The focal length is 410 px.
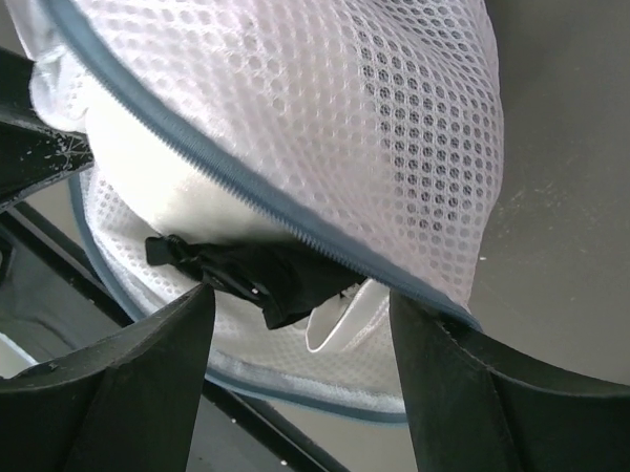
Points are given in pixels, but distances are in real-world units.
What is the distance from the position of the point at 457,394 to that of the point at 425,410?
24mm

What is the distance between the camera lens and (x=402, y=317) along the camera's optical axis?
127 mm

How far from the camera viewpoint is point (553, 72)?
17.1 centimetres

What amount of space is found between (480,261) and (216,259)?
142mm

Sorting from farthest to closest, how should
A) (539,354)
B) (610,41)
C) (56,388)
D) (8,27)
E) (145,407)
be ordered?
(8,27) → (539,354) → (610,41) → (145,407) → (56,388)

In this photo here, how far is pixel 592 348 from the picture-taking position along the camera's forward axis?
214 millimetres

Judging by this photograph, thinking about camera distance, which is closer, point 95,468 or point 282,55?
point 95,468

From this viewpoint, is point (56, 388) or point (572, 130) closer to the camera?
point (56, 388)

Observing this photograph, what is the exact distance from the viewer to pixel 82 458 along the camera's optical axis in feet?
0.205

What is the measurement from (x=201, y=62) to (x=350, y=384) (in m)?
0.132

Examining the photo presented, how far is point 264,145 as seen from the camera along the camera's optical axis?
0.287 ft

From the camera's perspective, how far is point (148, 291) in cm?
17.4

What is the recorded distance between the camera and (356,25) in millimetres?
100

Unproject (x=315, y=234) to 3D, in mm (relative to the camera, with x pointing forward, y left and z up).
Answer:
(88, 0, 0)

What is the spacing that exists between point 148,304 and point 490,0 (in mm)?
193

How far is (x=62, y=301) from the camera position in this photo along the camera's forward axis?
337 millimetres

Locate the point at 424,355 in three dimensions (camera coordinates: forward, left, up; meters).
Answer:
(0.105, -0.028, -0.030)

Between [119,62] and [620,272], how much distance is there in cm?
22.3

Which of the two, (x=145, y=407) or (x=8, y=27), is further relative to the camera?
(x=8, y=27)

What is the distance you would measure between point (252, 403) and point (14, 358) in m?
0.259

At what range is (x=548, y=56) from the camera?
17.0 centimetres

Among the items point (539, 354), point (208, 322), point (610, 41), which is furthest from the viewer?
point (539, 354)

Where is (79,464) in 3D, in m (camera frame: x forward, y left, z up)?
(0.063, 0.037, -0.036)
